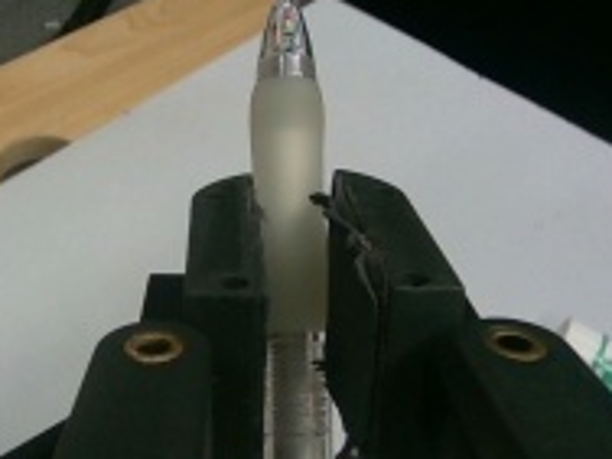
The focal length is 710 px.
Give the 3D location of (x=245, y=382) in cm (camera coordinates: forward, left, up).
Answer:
(8.0, 0.7, -1.7)

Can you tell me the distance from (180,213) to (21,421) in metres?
0.13

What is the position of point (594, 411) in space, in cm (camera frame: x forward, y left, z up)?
(6.7, -2.5, -1.6)

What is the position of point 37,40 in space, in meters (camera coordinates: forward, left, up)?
(1.397, 0.555, 0.390)

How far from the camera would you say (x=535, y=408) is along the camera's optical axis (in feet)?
0.22

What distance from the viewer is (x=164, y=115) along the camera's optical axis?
0.39 metres

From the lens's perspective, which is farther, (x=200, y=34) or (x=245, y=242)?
(x=200, y=34)

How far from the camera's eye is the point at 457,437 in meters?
0.08

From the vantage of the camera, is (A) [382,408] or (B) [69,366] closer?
(A) [382,408]

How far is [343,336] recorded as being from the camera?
0.09m

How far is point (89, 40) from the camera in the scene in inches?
17.78

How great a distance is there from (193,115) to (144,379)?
13.32 inches

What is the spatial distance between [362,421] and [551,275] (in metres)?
0.31

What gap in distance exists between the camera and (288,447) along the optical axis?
93 millimetres

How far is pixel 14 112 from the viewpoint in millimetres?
392

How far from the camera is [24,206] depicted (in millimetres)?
322

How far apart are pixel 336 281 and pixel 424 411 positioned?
0.065 ft

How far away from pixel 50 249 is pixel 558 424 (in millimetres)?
281

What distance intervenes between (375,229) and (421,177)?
314 mm

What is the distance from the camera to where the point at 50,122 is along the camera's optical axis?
0.39 m

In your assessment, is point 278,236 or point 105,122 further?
point 105,122

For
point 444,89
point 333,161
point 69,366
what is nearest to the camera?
point 69,366

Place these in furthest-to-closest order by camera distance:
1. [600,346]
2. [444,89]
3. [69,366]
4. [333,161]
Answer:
[444,89], [333,161], [600,346], [69,366]
